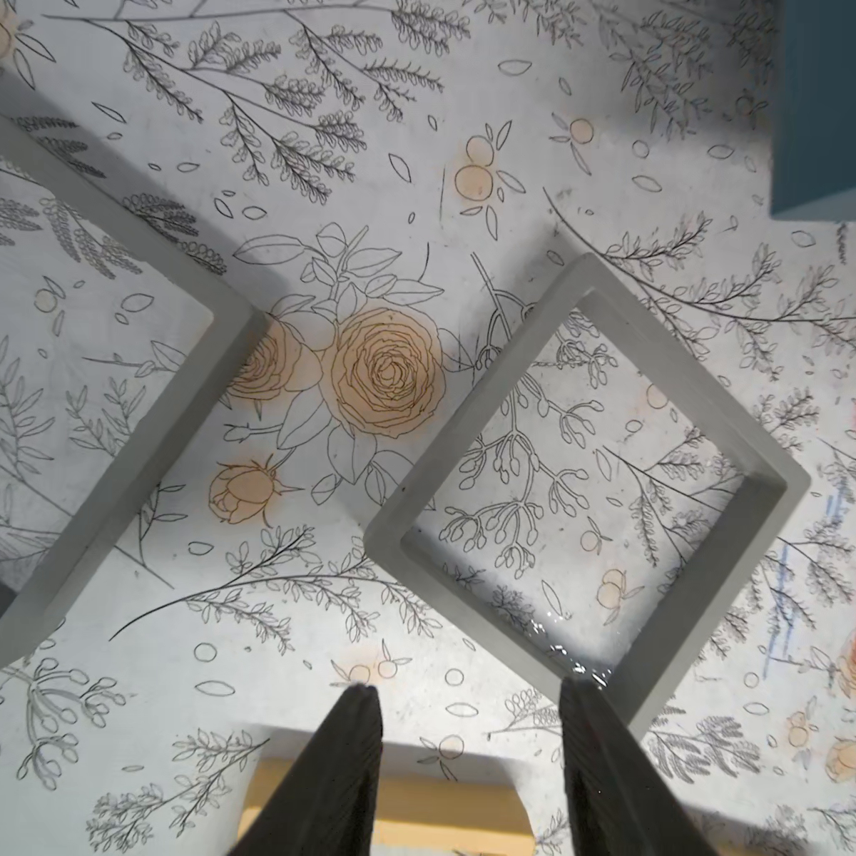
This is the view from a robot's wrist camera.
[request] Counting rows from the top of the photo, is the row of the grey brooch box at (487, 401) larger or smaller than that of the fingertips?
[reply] smaller
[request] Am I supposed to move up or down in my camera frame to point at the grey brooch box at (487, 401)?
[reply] up
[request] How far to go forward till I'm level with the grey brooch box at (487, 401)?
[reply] 2.8in
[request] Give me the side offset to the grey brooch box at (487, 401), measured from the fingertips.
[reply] 0.3in to the right
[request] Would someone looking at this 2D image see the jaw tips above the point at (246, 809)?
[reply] yes
